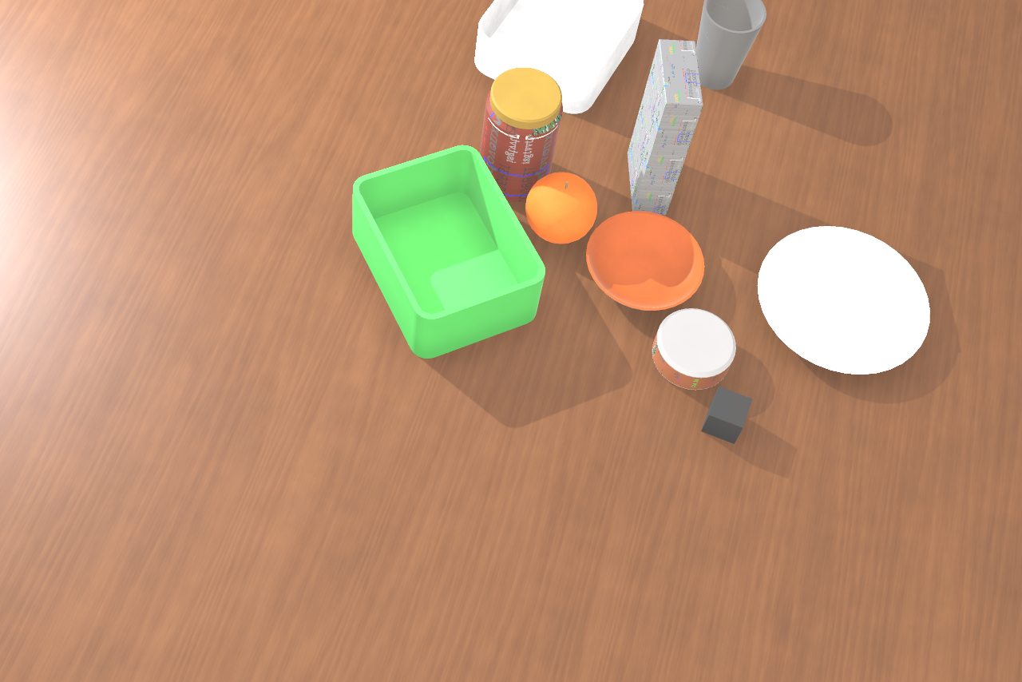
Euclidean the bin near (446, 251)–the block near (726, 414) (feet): 1
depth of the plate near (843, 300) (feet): 5
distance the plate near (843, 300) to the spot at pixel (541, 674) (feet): 2
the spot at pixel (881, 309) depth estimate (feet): 5
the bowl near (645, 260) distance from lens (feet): 5
